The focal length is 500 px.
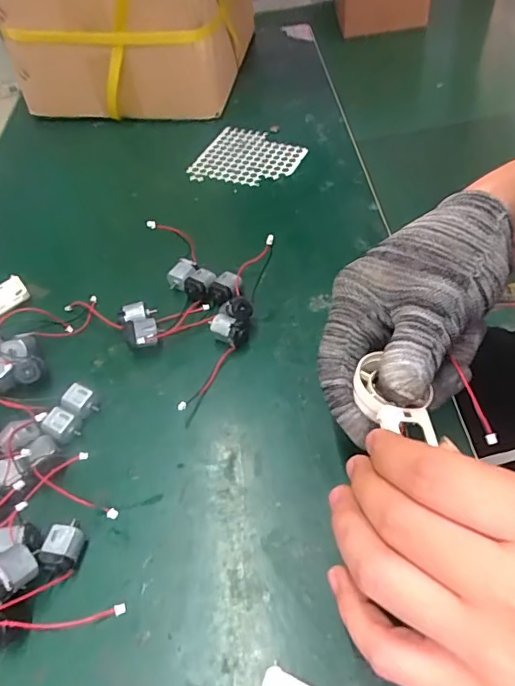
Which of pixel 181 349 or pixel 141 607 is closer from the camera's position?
pixel 141 607

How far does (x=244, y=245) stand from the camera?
1.417ft

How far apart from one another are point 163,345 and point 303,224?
17.2 centimetres

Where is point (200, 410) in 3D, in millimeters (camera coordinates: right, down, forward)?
(-38, 45, 327)

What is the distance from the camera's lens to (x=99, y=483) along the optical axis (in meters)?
0.30

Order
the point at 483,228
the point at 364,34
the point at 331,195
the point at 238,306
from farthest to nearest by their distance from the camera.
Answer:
1. the point at 364,34
2. the point at 331,195
3. the point at 238,306
4. the point at 483,228

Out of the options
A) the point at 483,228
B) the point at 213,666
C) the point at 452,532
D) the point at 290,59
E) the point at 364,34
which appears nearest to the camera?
the point at 452,532

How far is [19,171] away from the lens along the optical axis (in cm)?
51.8

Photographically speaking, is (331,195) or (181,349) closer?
(181,349)

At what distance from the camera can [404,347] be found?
0.812 feet

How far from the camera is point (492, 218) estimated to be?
270 millimetres

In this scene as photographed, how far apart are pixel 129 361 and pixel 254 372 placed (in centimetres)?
9.3

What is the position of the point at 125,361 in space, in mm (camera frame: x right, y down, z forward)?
(-96, 14, 361)

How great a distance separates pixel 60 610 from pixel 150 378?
0.15m

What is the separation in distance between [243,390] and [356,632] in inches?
6.73

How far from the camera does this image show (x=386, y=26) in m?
2.27

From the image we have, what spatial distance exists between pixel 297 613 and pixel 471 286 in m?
0.19

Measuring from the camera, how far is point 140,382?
350 mm

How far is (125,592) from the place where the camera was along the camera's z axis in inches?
10.32

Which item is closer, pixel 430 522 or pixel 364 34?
pixel 430 522

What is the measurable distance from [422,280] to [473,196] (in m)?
0.07

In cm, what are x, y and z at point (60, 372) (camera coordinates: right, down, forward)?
(-14.1, 2.2, 35.4)

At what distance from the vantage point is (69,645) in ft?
0.80
